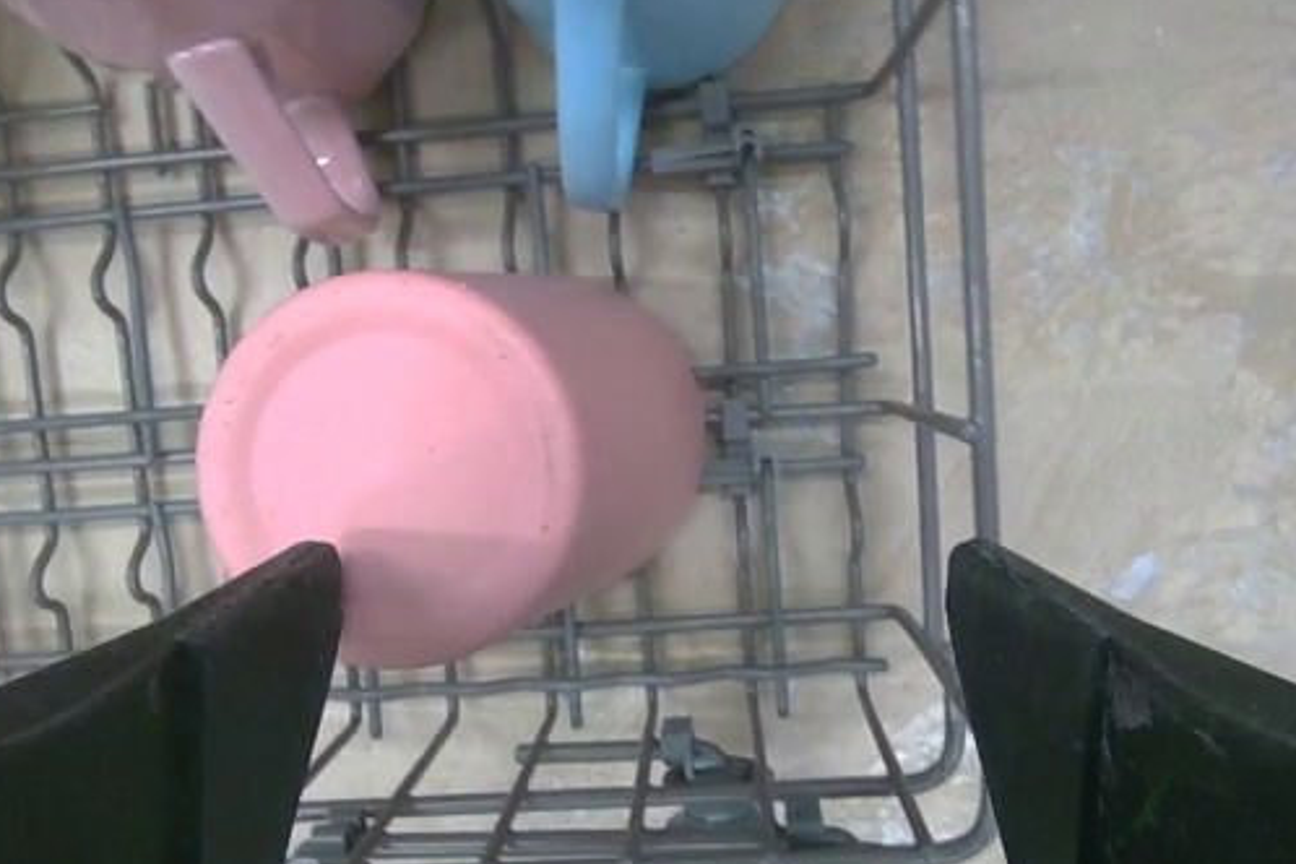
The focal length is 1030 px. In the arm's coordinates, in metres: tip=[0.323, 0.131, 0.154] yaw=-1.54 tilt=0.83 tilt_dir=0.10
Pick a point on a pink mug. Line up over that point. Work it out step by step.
Pink mug: pixel (485, 435)
Spot straight below the gripper: (663, 521)
Error right in the image ≈ -0.023 m
Error up in the image ≈ 0.019 m
Image right, in the arm's axes = (cos(yaw), sin(yaw)) = (cos(-1.54), sin(-1.54)) = (0.031, -1.000)
Image up, in the arm's axes = (-sin(yaw), cos(yaw)) = (1.000, 0.031)
Move = error right × image right + error up × image up = -0.023 × (0.031, -1.000) + 0.019 × (1.000, 0.031) = (0.018, 0.024) m
New position = tip + move = (0.323, 0.131) + (0.018, 0.024) = (0.341, 0.155) m
Length of the move = √(0.018² + 0.024²) = 0.030 m
Lined up to begin with (within 0.02 m)? 0.030 ≥ 0.02, so no
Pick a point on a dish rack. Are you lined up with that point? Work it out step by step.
Dish rack: pixel (11, 357)
Spot straight below the gripper: (663, 521)
Error right in the image ≈ -0.199 m
Error up in the image ≈ 0.035 m
Image right, in the arm's axes = (cos(yaw), sin(yaw)) = (cos(-1.54), sin(-1.54)) = (0.031, -1.000)
Image up, in the arm's axes = (-sin(yaw), cos(yaw)) = (1.000, 0.031)
Move = error right × image right + error up × image up = -0.199 × (0.031, -1.000) + 0.035 × (1.000, 0.031) = (0.029, 0.200) m
New position = tip + move = (0.323, 0.131) + (0.029, 0.200) = (0.352, 0.331) m
Length of the move = √(0.029² + 0.200²) = 0.202 m
Lined up (within 0.02 m)? 0.202 ≥ 0.02, so no
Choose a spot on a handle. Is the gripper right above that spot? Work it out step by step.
Handle: pixel (300, 154)
Spot straight below the gripper: (663, 521)
Error right in the image ≈ -0.081 m
Error up in the image ≈ 0.077 m
Image right, in the arm's axes = (cos(yaw), sin(yaw)) = (cos(-1.54), sin(-1.54)) = (0.031, -1.000)
Image up, in the arm's axes = (-sin(yaw), cos(yaw)) = (1.000, 0.031)
Move = error right × image right + error up × image up = -0.081 × (0.031, -1.000) + 0.077 × (1.000, 0.031) = (0.074, 0.083) m
New position = tip + move = (0.323, 0.131) + (0.074, 0.083) = (0.397, 0.214) m
Length of the move = √(0.074² + 0.083²) = 0.111 m
Lined up (within 0.02 m)? 0.111 ≥ 0.02, so no
